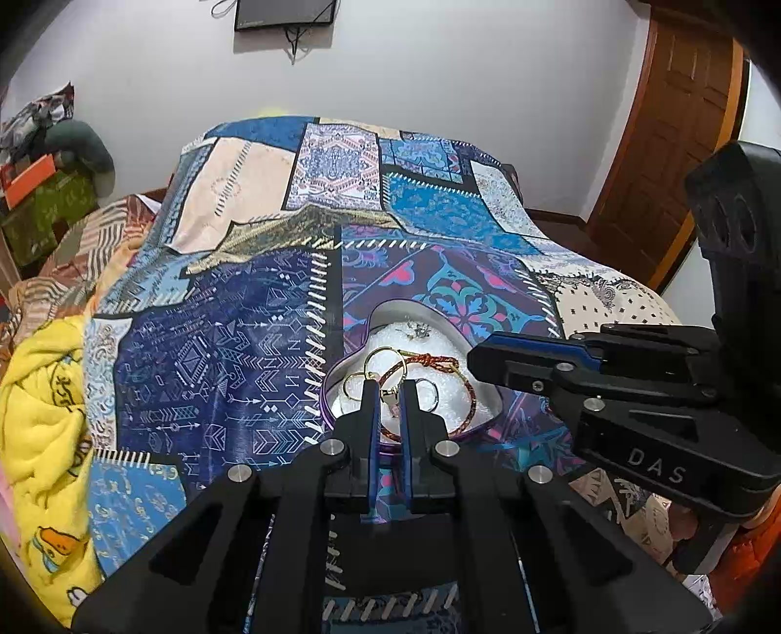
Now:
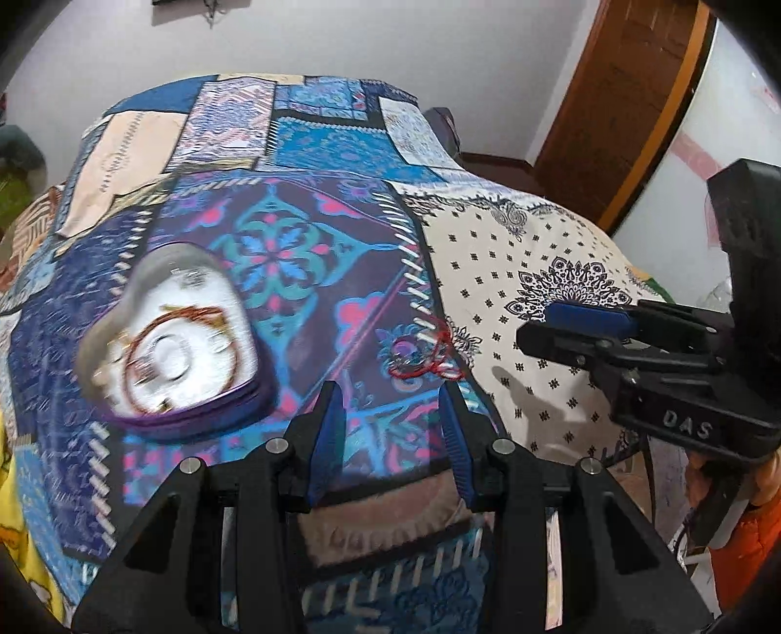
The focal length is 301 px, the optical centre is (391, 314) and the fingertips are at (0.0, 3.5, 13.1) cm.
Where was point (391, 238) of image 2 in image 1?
[540, 311]
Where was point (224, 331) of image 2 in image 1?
[456, 377]
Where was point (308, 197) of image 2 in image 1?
[475, 270]
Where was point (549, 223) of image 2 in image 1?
[630, 298]
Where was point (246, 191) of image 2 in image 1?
[421, 255]
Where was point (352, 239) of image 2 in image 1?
[517, 310]
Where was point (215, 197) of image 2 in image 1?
[394, 256]
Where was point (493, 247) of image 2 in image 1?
[596, 318]
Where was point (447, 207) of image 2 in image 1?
[566, 285]
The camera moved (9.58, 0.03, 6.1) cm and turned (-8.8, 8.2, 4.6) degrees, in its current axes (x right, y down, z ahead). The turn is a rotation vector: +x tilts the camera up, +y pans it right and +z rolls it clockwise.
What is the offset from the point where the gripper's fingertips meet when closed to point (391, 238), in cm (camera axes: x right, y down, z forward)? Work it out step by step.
Match in image 1: (540, 311)
Lens distortion: too large to triangulate
Depth by eye ≈ 20.1 cm
Right of the camera = (x - centre x) · depth / focal length = (391 - 391) · 20.1 / 301 = 0.0 cm
Down from the camera = (y - centre y) · depth / focal length = (238 - 314) · 20.1 / 301 = -5.1 cm
Offset = (right, down, depth) - fingertips = (0.0, -5.1, 20.1) - (0.0, 3.5, 13.1) = (0.0, -8.6, 7.0) cm
If I closed now, would that point be between the fingertips? no
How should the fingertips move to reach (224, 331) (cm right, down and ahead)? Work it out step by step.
Match in image 1: (456, 377)
Lens distortion: too large to triangulate
Depth by eye ≈ 12.0 cm
Right of the camera ≈ -7.5 cm
Down from the camera ≈ 0.8 cm
Offset = (right, down, depth) - fingertips = (-7.5, 0.8, 12.0) - (0.0, 3.5, 13.1) = (-7.5, -2.7, -1.1) cm
If I closed now, would that point be between the fingertips? no
